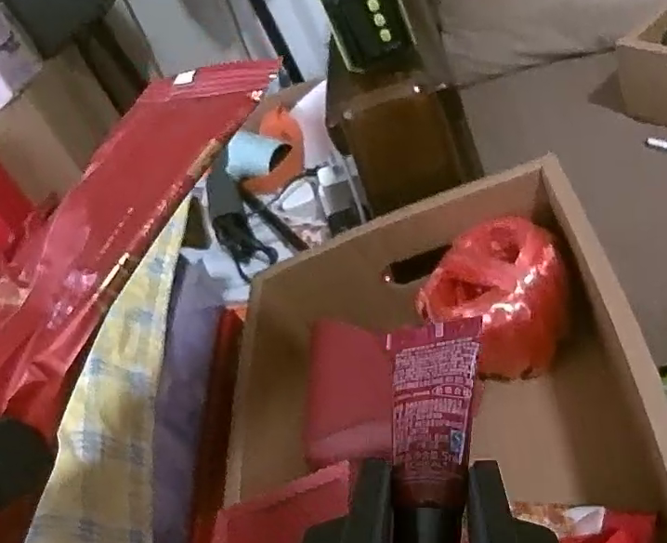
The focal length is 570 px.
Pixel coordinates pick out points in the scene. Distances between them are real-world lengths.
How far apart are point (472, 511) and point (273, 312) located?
1.100 ft

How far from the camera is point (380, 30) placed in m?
0.421

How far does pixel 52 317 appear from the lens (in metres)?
0.137

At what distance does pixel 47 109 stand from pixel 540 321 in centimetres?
75.2

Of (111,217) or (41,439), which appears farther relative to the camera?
(111,217)

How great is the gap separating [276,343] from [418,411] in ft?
0.974

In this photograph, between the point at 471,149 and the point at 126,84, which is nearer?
the point at 471,149

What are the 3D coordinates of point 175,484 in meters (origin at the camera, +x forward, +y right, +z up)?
(0.302, -0.094, -0.118)

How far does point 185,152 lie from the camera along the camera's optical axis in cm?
15.2

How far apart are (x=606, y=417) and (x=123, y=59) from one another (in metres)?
0.899

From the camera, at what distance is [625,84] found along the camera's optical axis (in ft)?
1.630

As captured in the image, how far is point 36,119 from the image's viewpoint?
735mm

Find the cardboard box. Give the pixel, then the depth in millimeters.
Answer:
[636, 363], 235 millimeters

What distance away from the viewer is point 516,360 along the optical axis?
360mm

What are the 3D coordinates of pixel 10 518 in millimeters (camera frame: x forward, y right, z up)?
(118, -84, -58)

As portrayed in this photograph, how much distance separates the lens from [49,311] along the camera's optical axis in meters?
0.140

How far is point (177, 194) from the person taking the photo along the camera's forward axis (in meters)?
0.144

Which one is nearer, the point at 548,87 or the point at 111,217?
the point at 111,217
